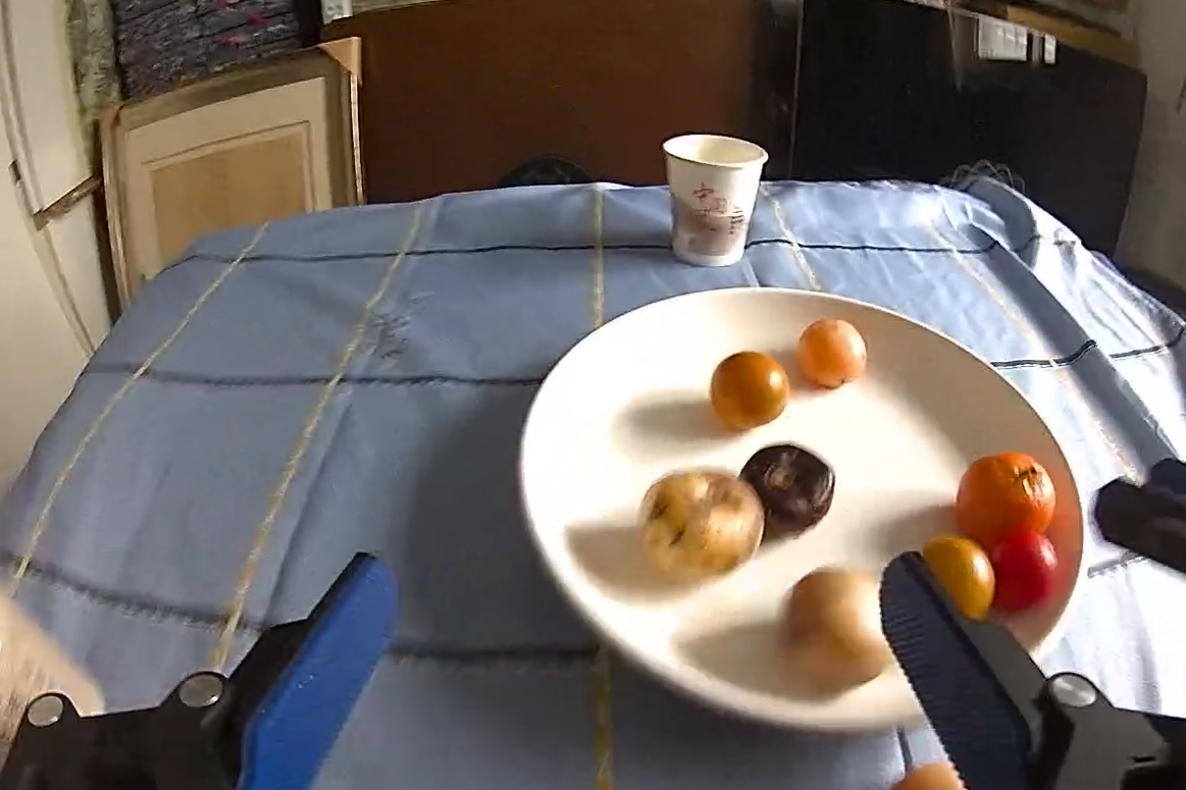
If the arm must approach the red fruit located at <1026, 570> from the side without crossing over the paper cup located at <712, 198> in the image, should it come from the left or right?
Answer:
right
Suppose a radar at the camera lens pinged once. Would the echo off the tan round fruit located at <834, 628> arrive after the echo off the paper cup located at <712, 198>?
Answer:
no
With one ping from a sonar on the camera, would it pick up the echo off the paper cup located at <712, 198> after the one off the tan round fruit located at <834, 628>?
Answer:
yes
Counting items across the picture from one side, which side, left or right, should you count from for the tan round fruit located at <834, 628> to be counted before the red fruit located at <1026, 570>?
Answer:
left
